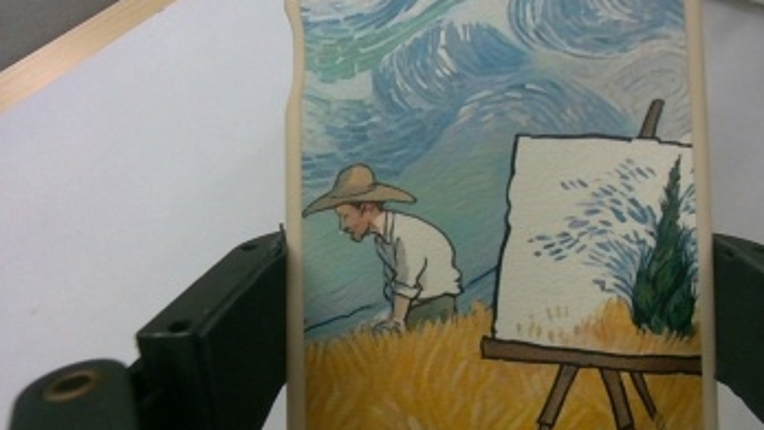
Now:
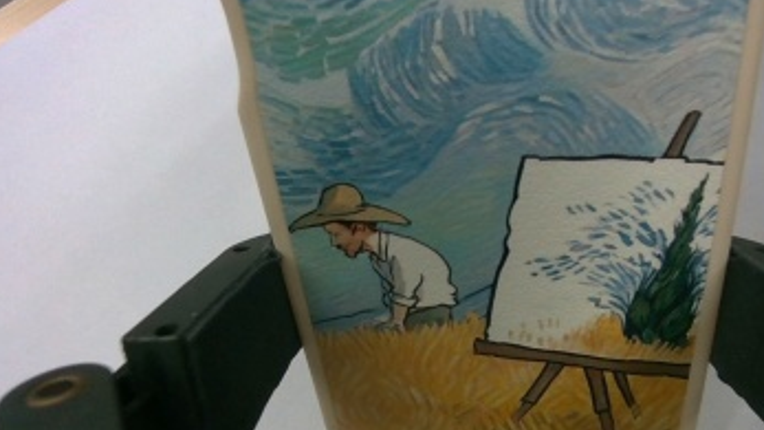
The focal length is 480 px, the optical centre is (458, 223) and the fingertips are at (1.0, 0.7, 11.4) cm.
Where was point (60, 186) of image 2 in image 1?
[147, 186]
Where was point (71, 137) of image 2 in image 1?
[158, 141]
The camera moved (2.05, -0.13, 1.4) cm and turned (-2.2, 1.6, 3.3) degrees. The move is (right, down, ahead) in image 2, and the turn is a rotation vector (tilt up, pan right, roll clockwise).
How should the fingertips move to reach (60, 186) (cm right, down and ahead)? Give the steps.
Match in image 1: (147, 186)
Lens distortion: small
Without the rotation = (147, 186) rotated by (2.2, -1.6, -3.3) degrees = (124, 185)
Disparity in x = 124 - 60 = 64 px
Pixels from centre = 124 - 458 = -334 px
Depth = (focal length * move right - pixels from centre * move ahead) / disparity = (480 * 2.05 - (-334) * 1.4) / 64 = (984 - (-467.6)) / 64 = 1451.6 / 64 = 22.7 cm
Right of the camera ~ -19.1 cm
Down from the camera ~ -1.8 cm
From the fingertips = (right, down, depth) - fingertips = (-19.1, -1.8, 22.7) - (1.0, 0.7, 11.4) = (-20.1, -2.5, 11.3) cm
Between the fingers? no
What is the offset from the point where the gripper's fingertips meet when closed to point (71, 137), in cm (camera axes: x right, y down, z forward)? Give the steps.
Match in image 1: (158, 141)
Lens distortion: small
Without the rotation = (158, 141) rotated by (2.2, -1.6, -3.3) degrees = (132, 139)
Disparity in x = 132 - 71 = 61 px
Pixels from centre = 132 - 458 = -326 px
Depth = (focal length * move right - pixels from centre * move ahead) / disparity = (480 * 2.05 - (-326) * 1.4) / 61 = (984 - (-456.4)) / 61 = 1440.4 / 61 = 23.6 cm
Right of the camera ~ -19.3 cm
Down from the camera ~ -4.3 cm
From the fingertips = (right, down, depth) - fingertips = (-19.3, -4.3, 23.6) - (1.0, 0.7, 11.4) = (-20.3, -5.0, 12.2) cm
Between the fingers? no
